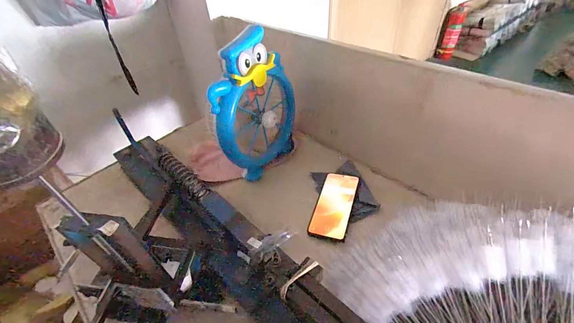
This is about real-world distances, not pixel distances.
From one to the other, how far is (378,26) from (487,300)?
202.6 centimetres

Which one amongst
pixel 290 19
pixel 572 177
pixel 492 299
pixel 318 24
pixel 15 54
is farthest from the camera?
pixel 318 24

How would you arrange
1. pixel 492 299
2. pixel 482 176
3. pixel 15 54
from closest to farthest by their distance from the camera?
pixel 492 299 < pixel 482 176 < pixel 15 54

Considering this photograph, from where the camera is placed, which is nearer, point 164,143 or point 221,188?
point 221,188

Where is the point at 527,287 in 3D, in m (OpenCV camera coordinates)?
(0.275, 0.144, 0.318)

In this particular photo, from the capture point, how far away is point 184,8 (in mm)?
1001

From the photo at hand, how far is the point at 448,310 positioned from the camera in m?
0.342

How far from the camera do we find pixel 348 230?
547 mm

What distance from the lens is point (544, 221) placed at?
30.3cm

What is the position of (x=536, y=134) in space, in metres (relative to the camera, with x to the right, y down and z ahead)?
(0.374, -0.041, 0.418)

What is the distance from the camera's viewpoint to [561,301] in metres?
0.315

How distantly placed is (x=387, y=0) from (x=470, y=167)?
6.041 ft

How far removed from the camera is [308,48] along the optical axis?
0.676 meters

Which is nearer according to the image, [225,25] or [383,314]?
[383,314]

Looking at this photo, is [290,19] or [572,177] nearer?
[572,177]

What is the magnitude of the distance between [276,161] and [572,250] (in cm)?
52.8

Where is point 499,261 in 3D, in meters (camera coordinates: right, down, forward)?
(0.240, 0.113, 0.315)

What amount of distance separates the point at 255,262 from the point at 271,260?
2.2 centimetres

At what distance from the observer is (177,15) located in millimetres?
995

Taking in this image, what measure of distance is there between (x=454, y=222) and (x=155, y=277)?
1.330ft

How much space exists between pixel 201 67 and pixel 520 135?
1.101 m

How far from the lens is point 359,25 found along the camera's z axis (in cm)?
186.4

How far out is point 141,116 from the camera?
106.0 cm
